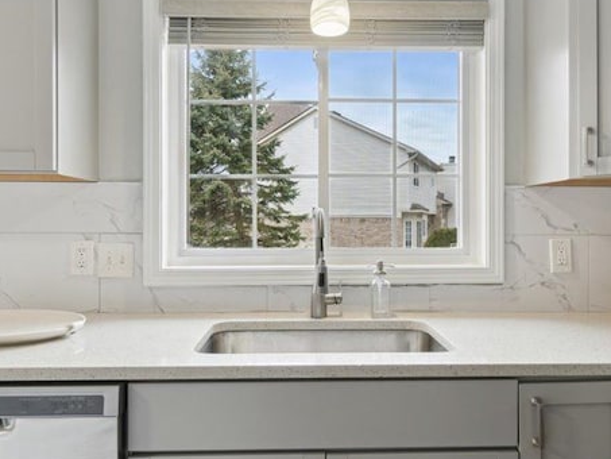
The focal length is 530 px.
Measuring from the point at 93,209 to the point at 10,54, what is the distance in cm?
58

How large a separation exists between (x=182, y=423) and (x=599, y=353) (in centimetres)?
106

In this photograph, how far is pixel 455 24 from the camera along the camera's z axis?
76.4 inches

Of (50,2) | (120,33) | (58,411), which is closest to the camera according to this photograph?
(58,411)

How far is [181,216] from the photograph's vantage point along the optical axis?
79.8 inches

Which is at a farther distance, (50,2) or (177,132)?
(177,132)

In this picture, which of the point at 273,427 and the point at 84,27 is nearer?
the point at 273,427

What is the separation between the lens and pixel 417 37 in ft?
6.36

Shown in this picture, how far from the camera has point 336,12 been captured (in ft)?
5.18

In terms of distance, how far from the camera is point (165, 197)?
6.48 feet

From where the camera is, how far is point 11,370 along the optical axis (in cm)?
127

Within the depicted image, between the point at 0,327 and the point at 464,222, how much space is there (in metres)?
1.62

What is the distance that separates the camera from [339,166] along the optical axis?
2069mm

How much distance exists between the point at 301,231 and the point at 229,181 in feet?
1.10

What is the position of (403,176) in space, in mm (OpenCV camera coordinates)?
(386, -209, 2074)

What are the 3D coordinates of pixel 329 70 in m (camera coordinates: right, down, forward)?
(0.09, -0.61, 2.04)

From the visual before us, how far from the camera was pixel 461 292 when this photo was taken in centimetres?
197

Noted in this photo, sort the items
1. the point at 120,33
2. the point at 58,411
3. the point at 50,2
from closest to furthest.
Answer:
the point at 58,411, the point at 50,2, the point at 120,33

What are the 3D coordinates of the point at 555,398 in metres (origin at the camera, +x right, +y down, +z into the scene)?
(0.61, 0.41, 1.29)

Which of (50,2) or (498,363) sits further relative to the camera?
(50,2)

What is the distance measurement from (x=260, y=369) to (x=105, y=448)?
400 mm

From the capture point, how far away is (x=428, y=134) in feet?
6.82

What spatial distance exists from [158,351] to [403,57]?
1.40 m
